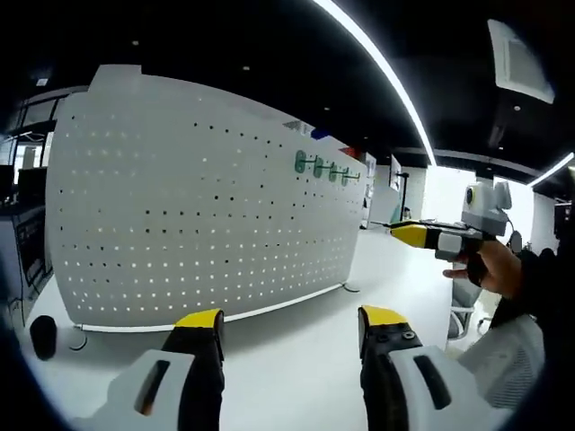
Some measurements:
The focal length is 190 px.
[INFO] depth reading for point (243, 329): 306 mm.
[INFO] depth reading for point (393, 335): 73 mm.
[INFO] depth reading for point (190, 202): 246 mm.
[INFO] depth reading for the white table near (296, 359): 247 mm.
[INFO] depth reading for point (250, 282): 338 mm.
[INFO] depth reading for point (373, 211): 5023 mm.
